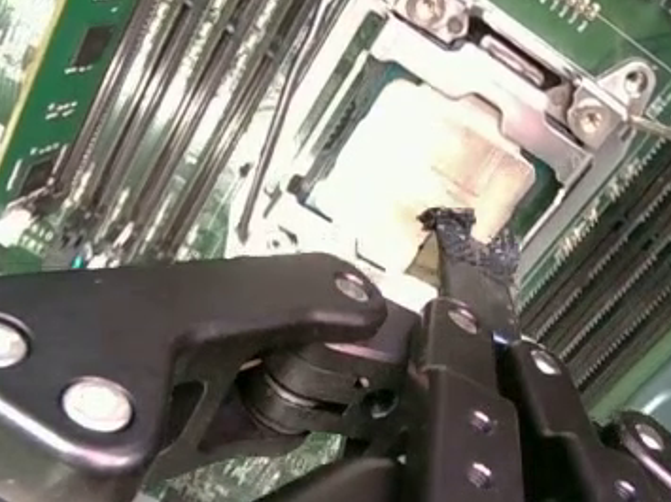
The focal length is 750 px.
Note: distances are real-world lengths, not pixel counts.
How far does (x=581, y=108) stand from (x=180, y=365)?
12.3 centimetres

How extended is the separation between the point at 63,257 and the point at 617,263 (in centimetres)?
14.1

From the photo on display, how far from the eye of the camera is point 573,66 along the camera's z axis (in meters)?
0.173

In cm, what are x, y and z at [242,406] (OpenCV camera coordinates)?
(-1.3, 2.3, 10.9)

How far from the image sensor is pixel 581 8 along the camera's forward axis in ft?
0.557

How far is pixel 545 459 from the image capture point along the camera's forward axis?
0.098 metres

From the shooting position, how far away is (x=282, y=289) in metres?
0.105

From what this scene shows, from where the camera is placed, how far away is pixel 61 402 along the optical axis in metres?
0.069

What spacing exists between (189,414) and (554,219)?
124 mm

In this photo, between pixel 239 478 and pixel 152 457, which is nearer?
pixel 152 457

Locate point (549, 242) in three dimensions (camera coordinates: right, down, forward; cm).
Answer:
(5.6, -0.2, 19.3)

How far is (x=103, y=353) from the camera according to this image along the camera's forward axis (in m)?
0.078

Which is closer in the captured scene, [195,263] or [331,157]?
[195,263]

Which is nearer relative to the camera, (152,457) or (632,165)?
(152,457)

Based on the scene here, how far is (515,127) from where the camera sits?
176mm

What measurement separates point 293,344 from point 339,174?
0.286 ft

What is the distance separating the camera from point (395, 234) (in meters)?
0.190

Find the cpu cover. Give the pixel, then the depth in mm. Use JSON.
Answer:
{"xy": [448, 17], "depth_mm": 168}
